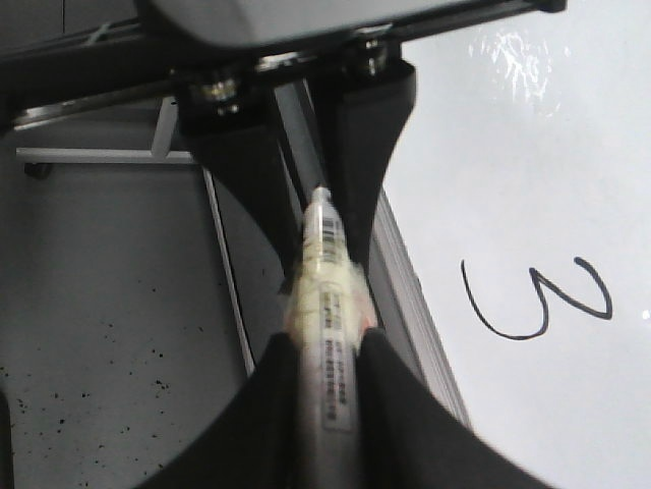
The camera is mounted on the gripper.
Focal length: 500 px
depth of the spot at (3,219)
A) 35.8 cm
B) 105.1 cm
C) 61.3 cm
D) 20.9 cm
B
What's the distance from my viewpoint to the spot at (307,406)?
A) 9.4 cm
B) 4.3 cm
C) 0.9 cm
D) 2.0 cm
A
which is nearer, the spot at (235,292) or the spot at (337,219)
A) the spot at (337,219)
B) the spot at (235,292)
A
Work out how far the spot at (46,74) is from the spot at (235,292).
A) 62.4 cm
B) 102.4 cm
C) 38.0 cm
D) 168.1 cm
A
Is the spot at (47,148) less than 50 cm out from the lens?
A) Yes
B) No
B
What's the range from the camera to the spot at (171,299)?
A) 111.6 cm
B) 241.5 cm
A
